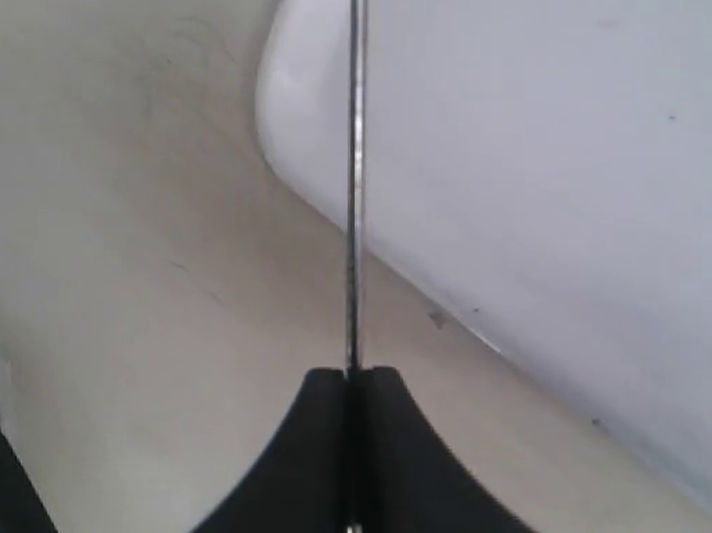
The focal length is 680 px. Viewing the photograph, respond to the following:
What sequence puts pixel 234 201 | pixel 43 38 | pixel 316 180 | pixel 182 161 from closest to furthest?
pixel 316 180, pixel 234 201, pixel 182 161, pixel 43 38

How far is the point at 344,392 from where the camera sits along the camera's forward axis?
0.105m

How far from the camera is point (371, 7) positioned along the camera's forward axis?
18.1cm

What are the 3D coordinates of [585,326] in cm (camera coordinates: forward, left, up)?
(14.2, -4.7, -1.2)

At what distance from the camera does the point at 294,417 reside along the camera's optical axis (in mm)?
98

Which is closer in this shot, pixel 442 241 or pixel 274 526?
pixel 274 526

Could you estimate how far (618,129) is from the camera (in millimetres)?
137

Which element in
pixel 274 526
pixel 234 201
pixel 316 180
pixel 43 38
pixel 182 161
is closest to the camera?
pixel 274 526

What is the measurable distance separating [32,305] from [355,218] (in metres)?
0.211

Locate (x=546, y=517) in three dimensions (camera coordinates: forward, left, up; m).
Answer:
(0.150, -0.040, -0.053)

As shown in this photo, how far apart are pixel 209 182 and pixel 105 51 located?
9.7 cm

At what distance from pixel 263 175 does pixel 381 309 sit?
0.063 m

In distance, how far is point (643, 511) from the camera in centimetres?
13.6

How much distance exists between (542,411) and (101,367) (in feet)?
0.633

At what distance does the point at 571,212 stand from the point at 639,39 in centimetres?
3.6

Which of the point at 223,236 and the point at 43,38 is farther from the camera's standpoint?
the point at 43,38

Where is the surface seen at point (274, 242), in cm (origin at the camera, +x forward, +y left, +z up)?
(20.9, 2.5, 0.7)

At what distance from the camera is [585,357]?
142 millimetres

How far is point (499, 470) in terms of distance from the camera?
0.157m

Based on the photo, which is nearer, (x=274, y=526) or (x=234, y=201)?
(x=274, y=526)

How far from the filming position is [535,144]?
0.490ft

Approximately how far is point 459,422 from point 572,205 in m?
0.058

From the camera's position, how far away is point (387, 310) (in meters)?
0.179
